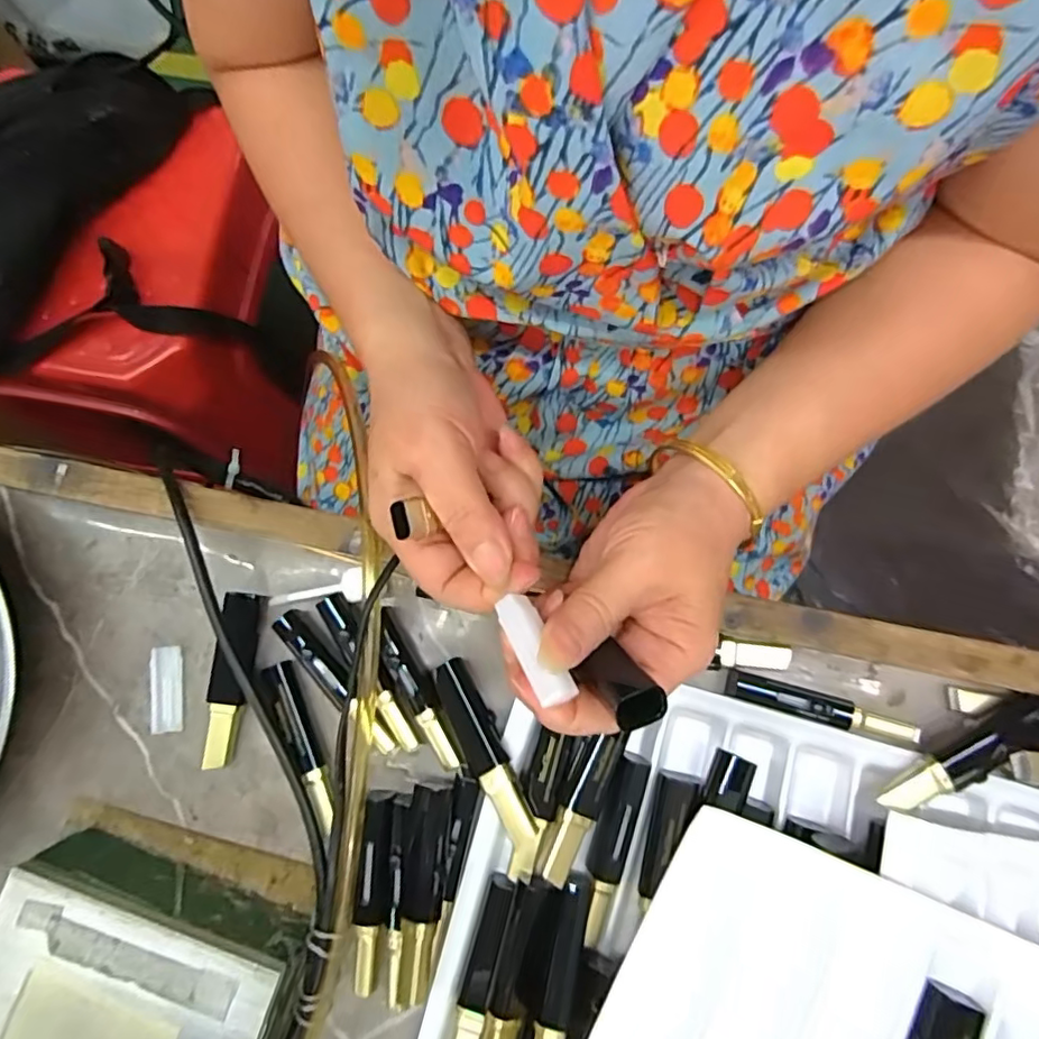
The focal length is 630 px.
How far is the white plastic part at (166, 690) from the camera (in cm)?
31.5
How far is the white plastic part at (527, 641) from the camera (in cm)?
22.7
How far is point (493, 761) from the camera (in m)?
0.28
